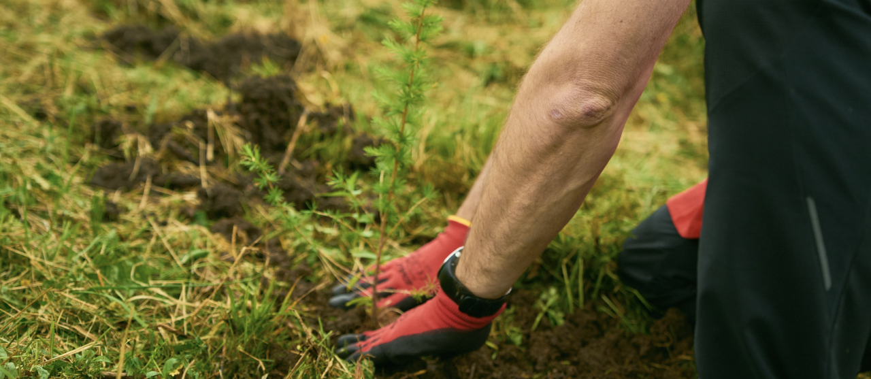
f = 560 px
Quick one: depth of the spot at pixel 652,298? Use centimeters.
Its depth is about 75.3 centimeters.
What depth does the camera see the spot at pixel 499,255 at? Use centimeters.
About 54.2 centimeters from the camera.
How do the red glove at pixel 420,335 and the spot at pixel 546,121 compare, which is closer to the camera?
The spot at pixel 546,121 is closest.
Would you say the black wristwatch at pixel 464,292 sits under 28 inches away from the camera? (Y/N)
Y
